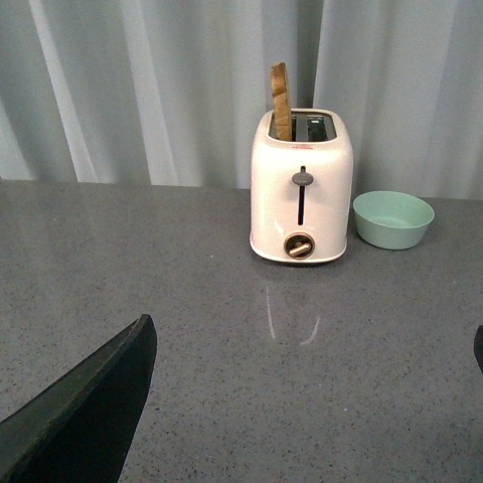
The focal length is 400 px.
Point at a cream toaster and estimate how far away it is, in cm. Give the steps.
Position in the image: (302, 176)
Endpoints: (250, 185), (350, 187)
Apparent span = √((350 - 250)² + (187 - 185)²) = 100 px
True span ≈ 12.5 cm
Distance = focal length · true span / apparent span = 400 · 12.5 / 100 = 50.0 cm
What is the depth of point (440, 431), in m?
0.34
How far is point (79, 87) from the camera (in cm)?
68.5
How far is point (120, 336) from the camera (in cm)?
8.9
